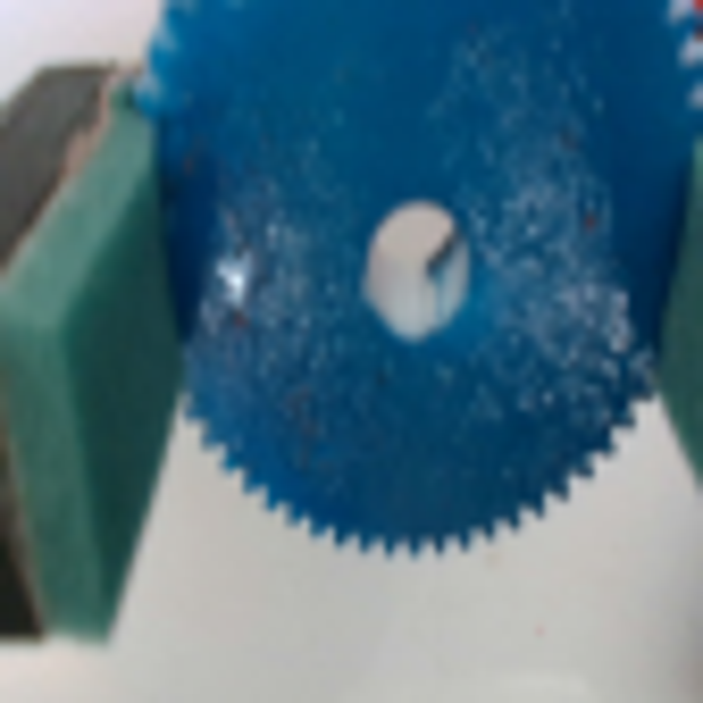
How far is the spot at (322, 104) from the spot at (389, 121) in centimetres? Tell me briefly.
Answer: They're about 1.2 cm apart.
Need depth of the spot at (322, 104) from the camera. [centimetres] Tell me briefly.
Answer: About 10.9 cm from the camera.
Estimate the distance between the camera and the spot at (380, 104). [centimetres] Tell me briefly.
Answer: Close to 11.0 cm.
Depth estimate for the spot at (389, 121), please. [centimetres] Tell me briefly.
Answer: The camera is 11.1 cm from the spot at (389, 121).
